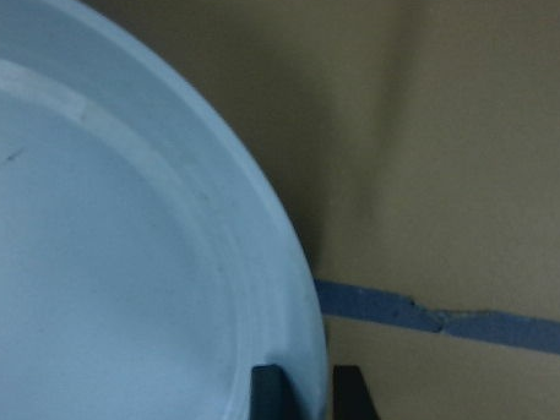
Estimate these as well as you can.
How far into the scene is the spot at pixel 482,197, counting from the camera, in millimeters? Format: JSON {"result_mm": 148}
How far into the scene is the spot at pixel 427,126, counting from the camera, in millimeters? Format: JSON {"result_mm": 143}
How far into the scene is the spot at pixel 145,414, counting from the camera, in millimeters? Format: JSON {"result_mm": 165}
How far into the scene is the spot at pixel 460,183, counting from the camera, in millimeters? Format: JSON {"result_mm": 147}
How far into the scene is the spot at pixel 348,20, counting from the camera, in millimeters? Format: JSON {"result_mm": 135}
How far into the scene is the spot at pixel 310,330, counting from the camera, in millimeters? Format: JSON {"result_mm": 140}
